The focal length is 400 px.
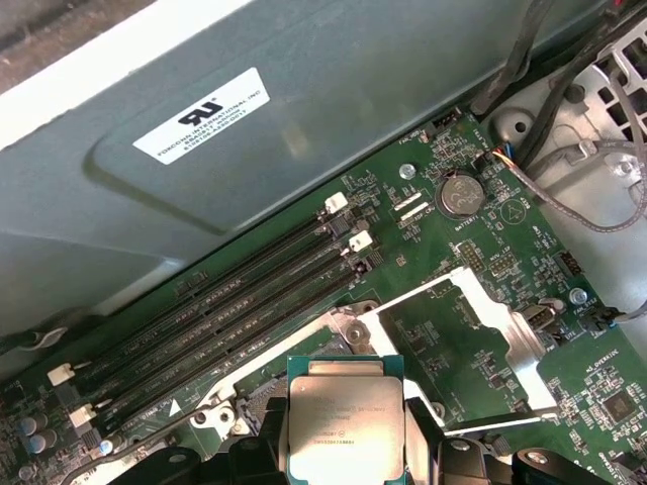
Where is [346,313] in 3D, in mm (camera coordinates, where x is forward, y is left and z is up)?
(184, -10, -31)

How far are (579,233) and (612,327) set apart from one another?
0.055 m

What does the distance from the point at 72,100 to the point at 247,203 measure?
0.116 m

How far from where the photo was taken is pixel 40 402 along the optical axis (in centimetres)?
18.9

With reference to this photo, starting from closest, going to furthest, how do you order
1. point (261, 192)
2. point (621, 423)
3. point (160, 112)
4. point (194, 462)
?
point (160, 112) < point (194, 462) < point (261, 192) < point (621, 423)

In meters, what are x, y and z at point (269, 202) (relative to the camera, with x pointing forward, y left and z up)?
(0.181, 0.025, 0.020)

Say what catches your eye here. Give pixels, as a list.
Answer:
- cpu cover (521,354)

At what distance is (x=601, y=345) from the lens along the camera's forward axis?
0.615ft

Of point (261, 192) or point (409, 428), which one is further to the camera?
point (261, 192)

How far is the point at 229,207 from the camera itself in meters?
0.154

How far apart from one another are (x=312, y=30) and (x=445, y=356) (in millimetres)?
155

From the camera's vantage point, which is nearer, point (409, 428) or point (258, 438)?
point (258, 438)

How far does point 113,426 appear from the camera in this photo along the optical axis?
18.3cm

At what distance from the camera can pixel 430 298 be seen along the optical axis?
19.1cm

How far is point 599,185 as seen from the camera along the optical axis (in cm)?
21.0

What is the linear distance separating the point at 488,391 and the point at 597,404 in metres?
0.051

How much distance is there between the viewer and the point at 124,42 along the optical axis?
47mm

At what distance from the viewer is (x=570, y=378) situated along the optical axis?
0.611ft
